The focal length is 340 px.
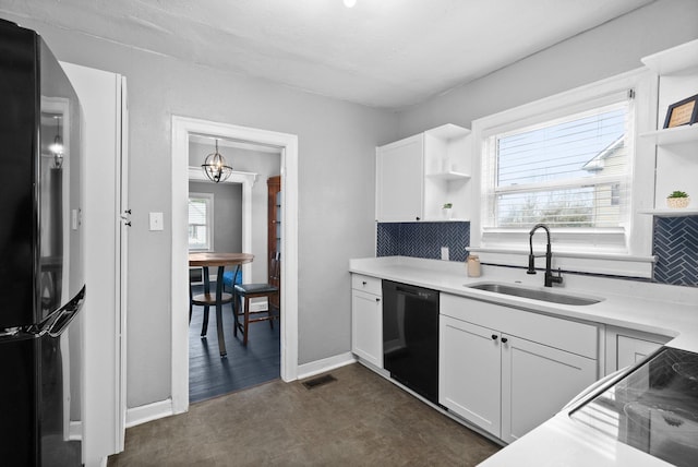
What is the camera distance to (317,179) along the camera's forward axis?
306 centimetres

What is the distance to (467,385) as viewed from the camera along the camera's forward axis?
2123 millimetres

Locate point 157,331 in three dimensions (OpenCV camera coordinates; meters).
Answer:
(-1.35, 0.69, 2.37)

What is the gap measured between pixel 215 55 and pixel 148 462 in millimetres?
2611

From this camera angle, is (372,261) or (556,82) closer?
(556,82)

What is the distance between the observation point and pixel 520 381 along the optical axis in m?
1.83

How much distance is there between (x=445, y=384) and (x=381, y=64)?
2345 millimetres

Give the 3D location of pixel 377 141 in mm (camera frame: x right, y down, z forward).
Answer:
(298, -949, 3455)

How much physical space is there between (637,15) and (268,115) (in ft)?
8.16

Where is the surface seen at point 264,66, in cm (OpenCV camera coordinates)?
(-64, -127, 254)

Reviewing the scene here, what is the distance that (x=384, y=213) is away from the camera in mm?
3355

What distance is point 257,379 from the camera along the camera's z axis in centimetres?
290

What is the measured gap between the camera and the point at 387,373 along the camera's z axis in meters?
2.88

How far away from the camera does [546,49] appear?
7.54 feet

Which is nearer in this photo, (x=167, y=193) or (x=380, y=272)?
(x=167, y=193)

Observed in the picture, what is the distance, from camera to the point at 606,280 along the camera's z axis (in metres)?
2.00

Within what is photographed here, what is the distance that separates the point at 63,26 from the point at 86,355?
76.6 inches

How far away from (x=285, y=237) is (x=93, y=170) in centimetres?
149

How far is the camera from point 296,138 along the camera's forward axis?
292 centimetres

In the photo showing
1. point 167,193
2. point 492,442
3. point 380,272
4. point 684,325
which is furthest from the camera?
point 380,272

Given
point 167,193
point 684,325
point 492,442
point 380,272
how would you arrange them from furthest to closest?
1. point 380,272
2. point 167,193
3. point 492,442
4. point 684,325

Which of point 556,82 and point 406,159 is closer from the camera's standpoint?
point 556,82

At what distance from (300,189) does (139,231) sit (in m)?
1.27
